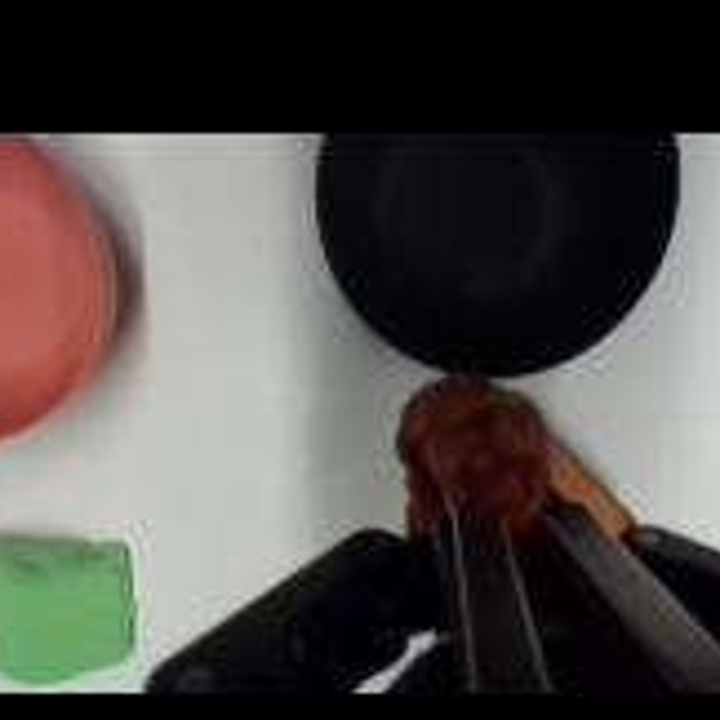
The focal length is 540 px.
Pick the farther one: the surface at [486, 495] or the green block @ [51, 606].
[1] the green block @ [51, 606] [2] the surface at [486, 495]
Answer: [1]
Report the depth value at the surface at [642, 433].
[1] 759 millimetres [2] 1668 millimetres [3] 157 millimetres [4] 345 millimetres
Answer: [4]
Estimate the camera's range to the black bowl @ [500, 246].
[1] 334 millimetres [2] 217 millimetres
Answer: [1]
